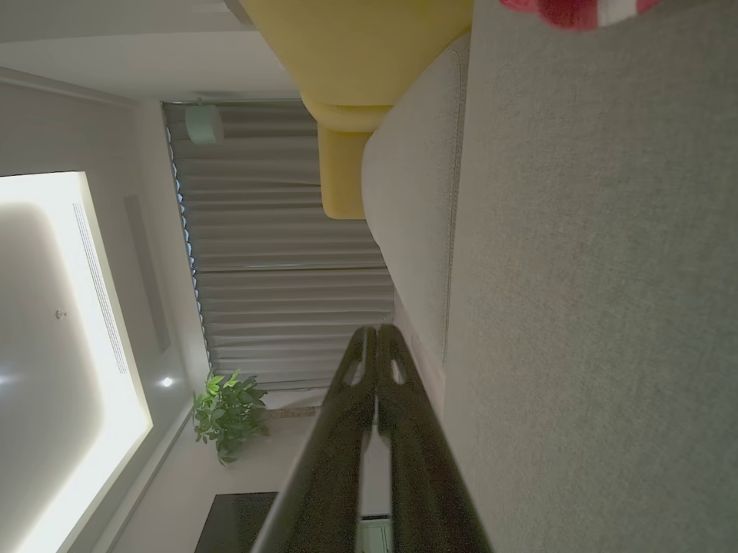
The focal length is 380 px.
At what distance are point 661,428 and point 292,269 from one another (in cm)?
384.7

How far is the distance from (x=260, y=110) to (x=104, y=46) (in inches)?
70.02

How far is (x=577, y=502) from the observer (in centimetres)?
17.6

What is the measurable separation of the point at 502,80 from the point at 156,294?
3958 millimetres

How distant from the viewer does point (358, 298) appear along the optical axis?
13.079 feet

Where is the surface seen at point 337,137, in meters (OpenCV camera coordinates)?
(-0.214, -0.957, 2.702)

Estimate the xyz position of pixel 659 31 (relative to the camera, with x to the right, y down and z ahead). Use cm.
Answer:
(10.3, -8.7, 13.6)

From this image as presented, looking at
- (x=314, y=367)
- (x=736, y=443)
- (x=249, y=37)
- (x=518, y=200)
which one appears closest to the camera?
(x=736, y=443)

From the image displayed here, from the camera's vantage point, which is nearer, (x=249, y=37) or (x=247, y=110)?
(x=249, y=37)

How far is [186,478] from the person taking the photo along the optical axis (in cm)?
303.2

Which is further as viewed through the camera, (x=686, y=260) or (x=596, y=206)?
(x=596, y=206)

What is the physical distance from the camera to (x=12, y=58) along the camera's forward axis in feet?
6.12

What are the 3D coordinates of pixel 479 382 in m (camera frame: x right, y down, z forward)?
(0.089, 0.086, 0.301)

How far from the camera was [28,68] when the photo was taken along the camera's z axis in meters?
2.08

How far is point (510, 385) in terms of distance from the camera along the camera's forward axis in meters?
0.24

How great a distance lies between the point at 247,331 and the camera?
13.234 feet

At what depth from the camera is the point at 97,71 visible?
222.8 cm

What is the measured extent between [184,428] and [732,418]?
433.2cm

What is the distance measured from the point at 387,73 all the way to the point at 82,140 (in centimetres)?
288.2

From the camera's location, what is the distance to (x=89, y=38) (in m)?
1.65

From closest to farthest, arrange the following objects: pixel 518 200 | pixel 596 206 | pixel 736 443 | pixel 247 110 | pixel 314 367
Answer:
pixel 736 443
pixel 596 206
pixel 518 200
pixel 247 110
pixel 314 367

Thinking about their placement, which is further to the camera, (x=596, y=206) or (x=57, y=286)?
(x=57, y=286)

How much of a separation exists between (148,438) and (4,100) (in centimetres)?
264.4
